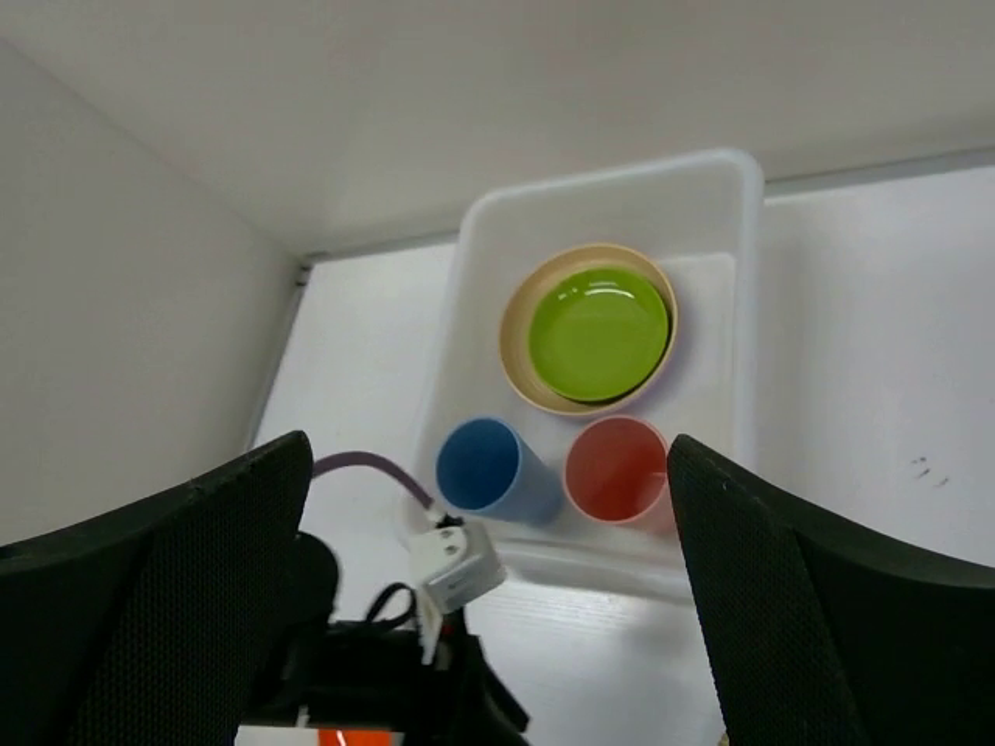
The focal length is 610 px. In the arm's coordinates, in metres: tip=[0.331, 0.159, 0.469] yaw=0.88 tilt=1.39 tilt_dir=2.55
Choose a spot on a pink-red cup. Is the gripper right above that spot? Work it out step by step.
Pink-red cup: pixel (617, 470)
Where the gripper would land: (763, 621)
Error right in the image ~ -0.080 m
Error up in the image ~ 0.111 m
Image right, in the arm's axes = (cos(yaw), sin(yaw)) = (cos(0.88), sin(0.88)) = (0.637, 0.771)
Image up, in the arm's axes = (-sin(yaw), cos(yaw)) = (-0.771, 0.637)
Move = error right * image right + error up * image up = -0.080 * (0.637, 0.771) + 0.111 * (-0.771, 0.637) = (-0.137, 0.009) m
Target = tip + move = (0.331, 0.159) + (-0.137, 0.009) = (0.194, 0.168) m
Length of the move = sqrt((-0.137)**2 + 0.009**2) = 0.137 m
Lined up (within 0.02 m)? 0.137 >= 0.02, so no
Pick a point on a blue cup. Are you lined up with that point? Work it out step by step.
Blue cup: pixel (492, 467)
Where the gripper would land: (763, 621)
Error right in the image ~ -0.208 m
Error up in the image ~ 0.138 m
Image right, in the arm's axes = (cos(yaw), sin(yaw)) = (cos(0.88), sin(0.88)) = (0.637, 0.771)
Image up, in the arm's axes = (-sin(yaw), cos(yaw)) = (-0.771, 0.637)
Move = error right * image right + error up * image up = -0.208 * (0.637, 0.771) + 0.138 * (-0.771, 0.637) = (-0.239, -0.072) m
Target = tip + move = (0.331, 0.159) + (-0.239, -0.072) = (0.092, 0.087) m
Length of the move = sqrt((-0.239)**2 + (-0.072)**2) = 0.250 m
Lined up (within 0.02 m)? 0.250 >= 0.02, so no
